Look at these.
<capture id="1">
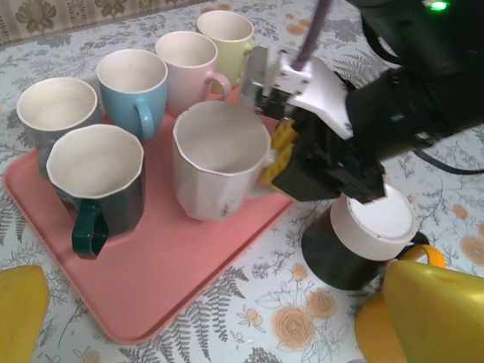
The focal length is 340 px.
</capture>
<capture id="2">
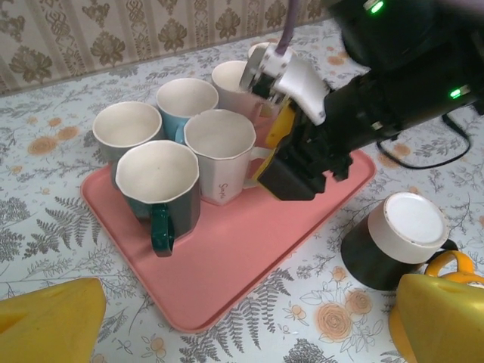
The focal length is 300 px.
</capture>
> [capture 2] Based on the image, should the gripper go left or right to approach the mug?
Left.
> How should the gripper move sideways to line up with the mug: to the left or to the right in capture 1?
Left.
